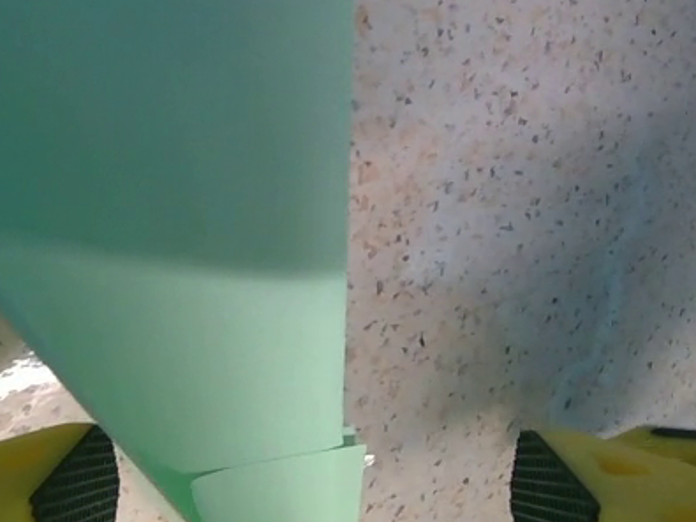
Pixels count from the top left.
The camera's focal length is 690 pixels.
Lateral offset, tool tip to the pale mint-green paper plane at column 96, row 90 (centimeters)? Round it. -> left by 3 centimeters
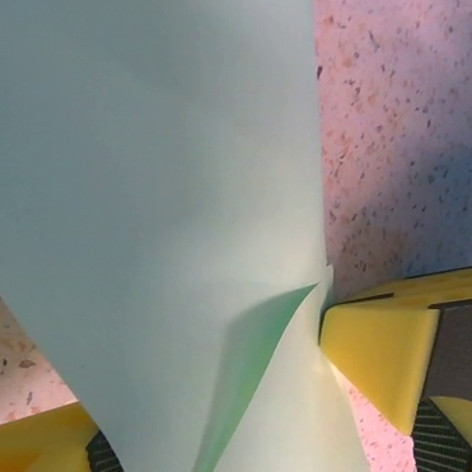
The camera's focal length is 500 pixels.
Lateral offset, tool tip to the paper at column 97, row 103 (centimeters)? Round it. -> left by 4 centimeters
